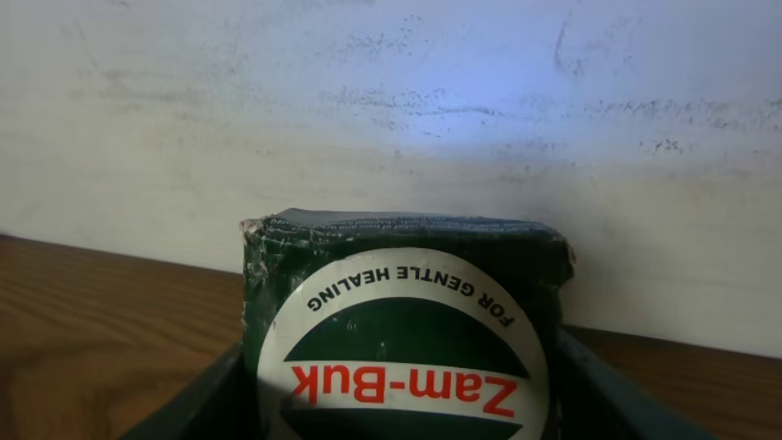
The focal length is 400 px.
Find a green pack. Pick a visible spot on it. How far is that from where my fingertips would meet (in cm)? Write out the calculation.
Where the fingertips would meet: pixel (386, 363), depth ≈ 9.5 cm
Green pack: pixel (403, 315), depth ≈ 6.8 cm
Ahead = object depth − fingertip depth = 6.8 − 9.5 = -2.7 cm
Right of the fingertips ≈ 0.3 cm
Down from the fingertips ≈ -1.8 cm
Straight-line distance = √(ahead² + right² + down²) = √((-2.7)² + 0.3² + (-1.8)²) = 3.3 cm
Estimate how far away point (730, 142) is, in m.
0.140
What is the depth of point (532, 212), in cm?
18.4
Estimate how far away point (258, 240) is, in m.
0.073
